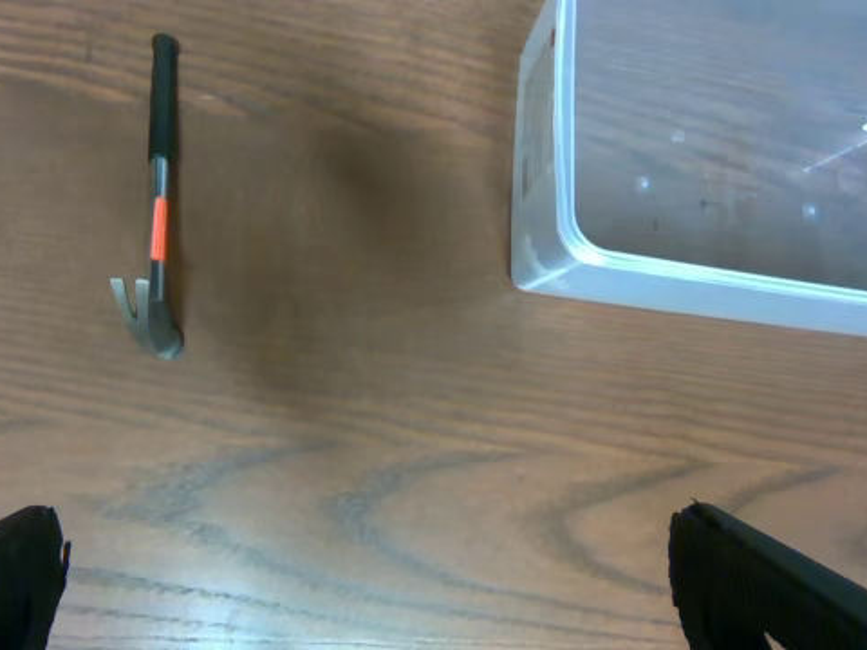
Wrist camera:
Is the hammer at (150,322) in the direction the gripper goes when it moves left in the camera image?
Yes.
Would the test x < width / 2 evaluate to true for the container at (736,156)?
No.
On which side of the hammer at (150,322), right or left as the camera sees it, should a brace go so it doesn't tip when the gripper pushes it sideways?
Left.
